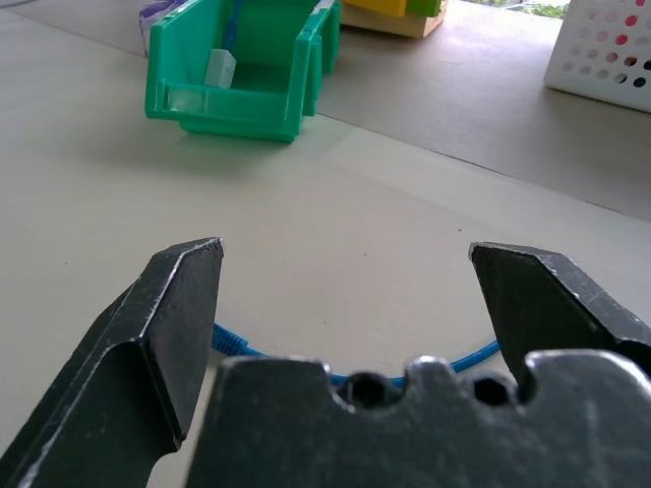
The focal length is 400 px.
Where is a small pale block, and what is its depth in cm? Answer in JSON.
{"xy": [219, 68], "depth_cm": 35.7}
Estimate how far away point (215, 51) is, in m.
0.361
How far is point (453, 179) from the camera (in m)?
0.298
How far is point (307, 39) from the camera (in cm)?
28.7
